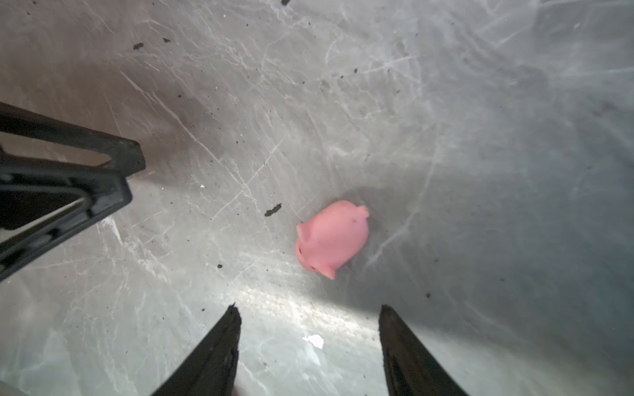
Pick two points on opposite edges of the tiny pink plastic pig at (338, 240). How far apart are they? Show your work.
Physical size: about 3.0 cm
Opposite edges: (312, 217), (354, 254)
Apparent size = sqrt((354 - 312)^2 + (254 - 217)^2) = 56 px
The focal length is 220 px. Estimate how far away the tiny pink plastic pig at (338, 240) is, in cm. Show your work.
Depth = focal length * physical size / apparent size = 220 * 3.0 / 56 = 11.8 cm
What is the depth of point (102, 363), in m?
0.182
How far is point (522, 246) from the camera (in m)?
0.120
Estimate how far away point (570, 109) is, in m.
0.118
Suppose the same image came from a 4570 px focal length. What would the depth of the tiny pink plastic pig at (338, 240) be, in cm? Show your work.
Depth = focal length * physical size / apparent size = 4570 * 3.0 / 56 = 244.8 cm
